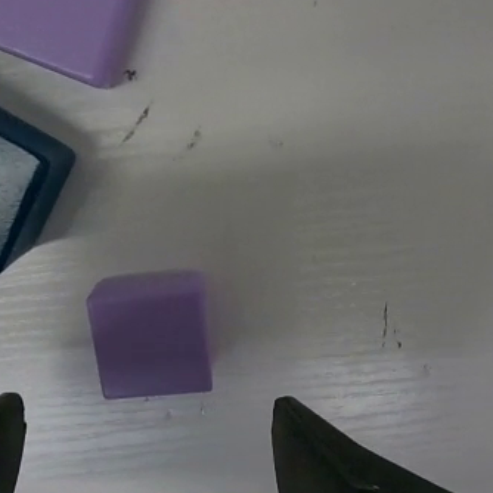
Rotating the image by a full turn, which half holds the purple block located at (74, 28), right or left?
left
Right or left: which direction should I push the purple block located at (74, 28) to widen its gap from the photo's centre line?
left
